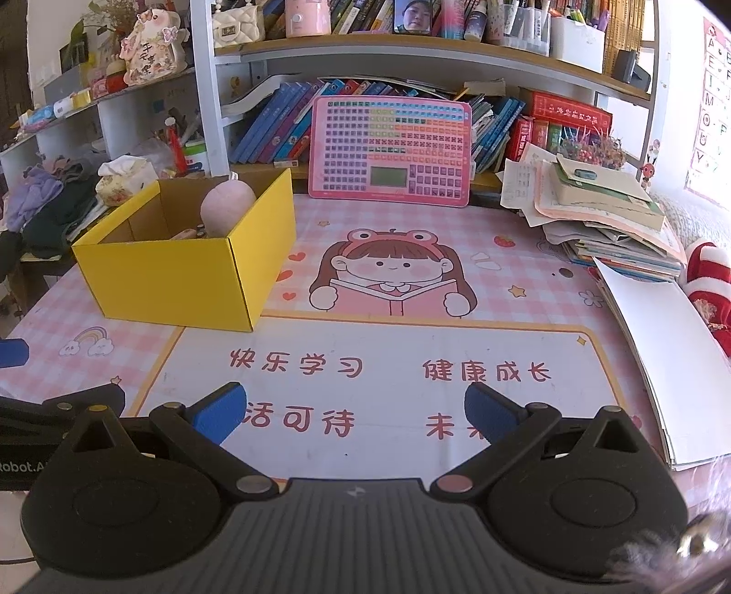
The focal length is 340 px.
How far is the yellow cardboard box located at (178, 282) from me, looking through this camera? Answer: 33.1 centimetres
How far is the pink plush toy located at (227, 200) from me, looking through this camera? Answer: 39.4 centimetres
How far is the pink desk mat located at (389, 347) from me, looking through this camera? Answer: 35.2 centimetres
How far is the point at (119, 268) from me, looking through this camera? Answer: 32.7 centimetres
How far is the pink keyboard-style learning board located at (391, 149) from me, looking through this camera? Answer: 61.4 centimetres
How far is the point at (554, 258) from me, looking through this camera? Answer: 49.1 centimetres
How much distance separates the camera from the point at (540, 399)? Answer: 29.2 centimetres
